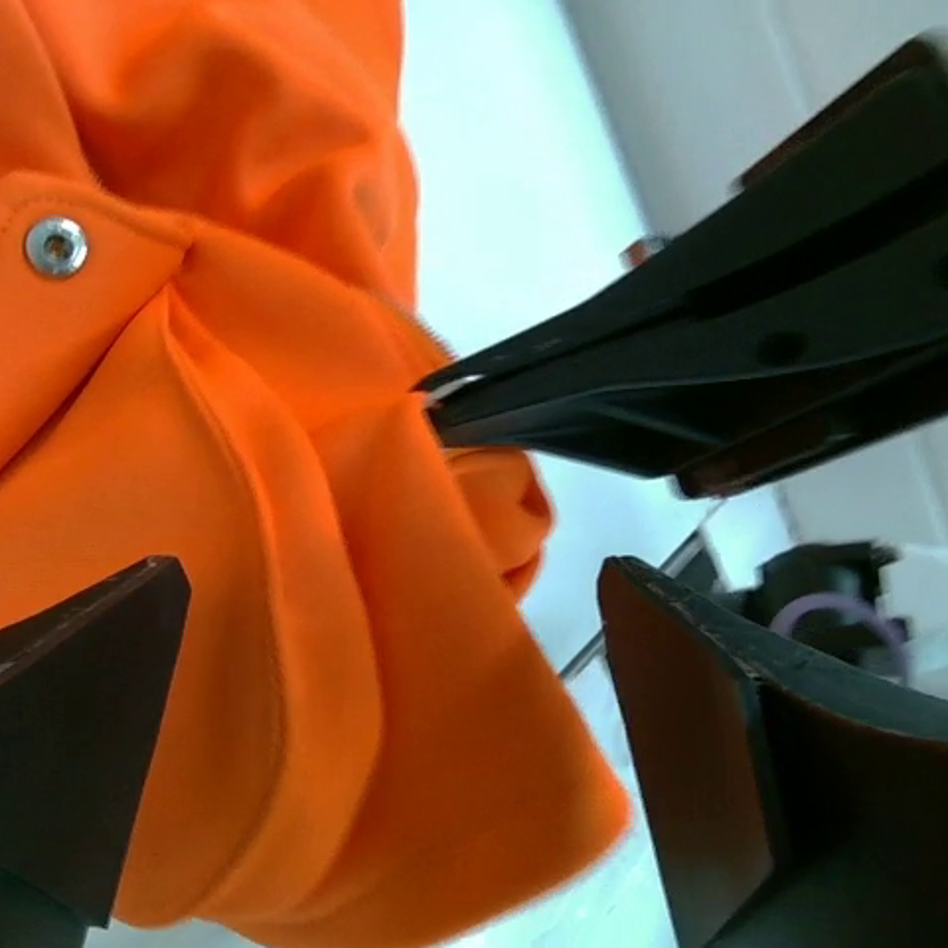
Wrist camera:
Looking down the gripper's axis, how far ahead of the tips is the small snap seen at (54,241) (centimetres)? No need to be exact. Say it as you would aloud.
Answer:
Eight centimetres
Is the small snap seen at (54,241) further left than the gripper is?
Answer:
Yes
